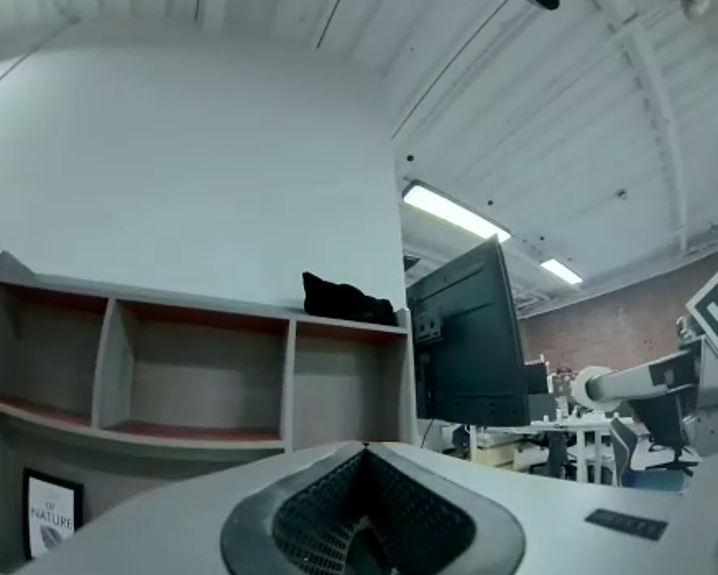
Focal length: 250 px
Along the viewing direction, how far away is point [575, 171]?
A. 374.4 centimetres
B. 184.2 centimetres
B

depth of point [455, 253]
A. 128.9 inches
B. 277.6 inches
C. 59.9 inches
A

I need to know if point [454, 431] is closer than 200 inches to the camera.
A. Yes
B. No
A

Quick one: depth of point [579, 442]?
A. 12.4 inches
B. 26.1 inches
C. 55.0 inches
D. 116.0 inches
C

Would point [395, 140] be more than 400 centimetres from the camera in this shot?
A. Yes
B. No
B

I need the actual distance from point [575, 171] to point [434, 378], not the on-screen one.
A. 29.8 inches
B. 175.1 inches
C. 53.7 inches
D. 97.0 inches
D

